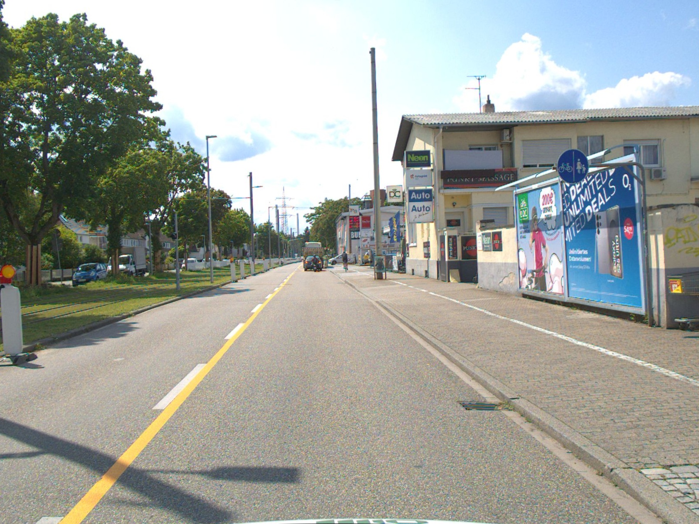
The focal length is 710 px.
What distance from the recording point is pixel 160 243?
72.4 metres

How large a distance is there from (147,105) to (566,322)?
99.2 feet

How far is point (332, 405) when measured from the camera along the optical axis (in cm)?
731

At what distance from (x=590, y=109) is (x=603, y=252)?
2835 cm

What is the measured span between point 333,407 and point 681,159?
112 ft

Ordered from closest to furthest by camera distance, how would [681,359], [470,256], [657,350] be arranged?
[681,359] → [657,350] → [470,256]

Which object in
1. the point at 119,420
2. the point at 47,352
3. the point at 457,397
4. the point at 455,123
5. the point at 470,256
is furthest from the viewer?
the point at 455,123

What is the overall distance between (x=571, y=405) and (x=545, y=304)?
35.6ft

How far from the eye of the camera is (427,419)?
6.81m

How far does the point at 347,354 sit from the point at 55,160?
122 ft

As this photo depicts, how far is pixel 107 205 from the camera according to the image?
2023 inches

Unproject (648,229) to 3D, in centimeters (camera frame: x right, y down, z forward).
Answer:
(539, -55, 1282)

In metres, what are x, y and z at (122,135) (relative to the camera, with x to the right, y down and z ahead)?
(-11.78, -6.27, 36.42)

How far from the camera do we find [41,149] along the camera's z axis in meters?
39.8

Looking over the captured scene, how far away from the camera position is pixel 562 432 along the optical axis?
618 centimetres

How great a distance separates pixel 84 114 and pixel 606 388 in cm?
3504

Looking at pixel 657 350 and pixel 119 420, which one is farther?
pixel 657 350

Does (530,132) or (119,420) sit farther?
(530,132)

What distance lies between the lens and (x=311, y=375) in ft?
29.9

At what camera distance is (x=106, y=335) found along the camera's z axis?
14.9m

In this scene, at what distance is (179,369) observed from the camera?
9.64 m

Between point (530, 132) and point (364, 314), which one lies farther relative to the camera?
point (530, 132)

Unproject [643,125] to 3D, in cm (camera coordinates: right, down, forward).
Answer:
(1487, -656, 3593)
